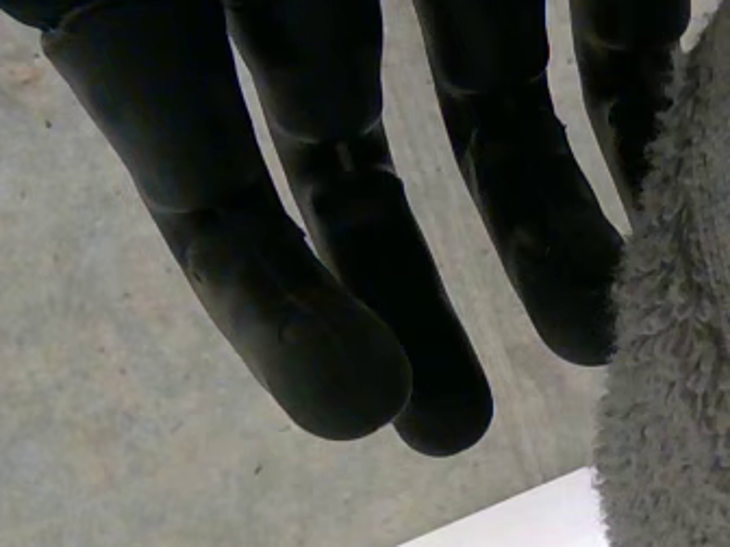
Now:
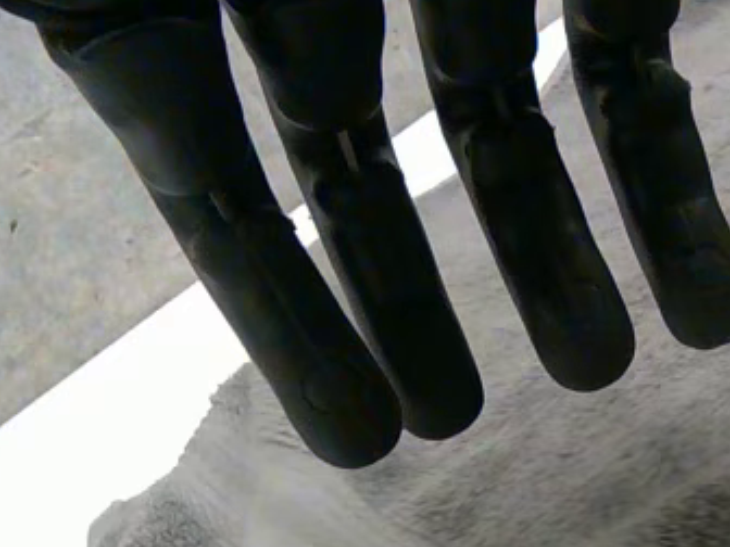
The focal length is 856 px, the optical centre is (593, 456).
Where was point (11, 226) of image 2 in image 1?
[257, 470]
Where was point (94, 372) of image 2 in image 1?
out of view
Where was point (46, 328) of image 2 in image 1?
out of view
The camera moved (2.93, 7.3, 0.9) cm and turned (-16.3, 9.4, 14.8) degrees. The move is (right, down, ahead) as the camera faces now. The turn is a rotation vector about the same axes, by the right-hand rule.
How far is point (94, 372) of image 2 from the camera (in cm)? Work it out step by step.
In image 1: out of view, so can't triangulate
Depth by eye ≈ 58.9 cm
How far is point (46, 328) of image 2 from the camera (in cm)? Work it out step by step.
In image 1: out of view, so can't triangulate
Depth by eye ≈ 61.8 cm
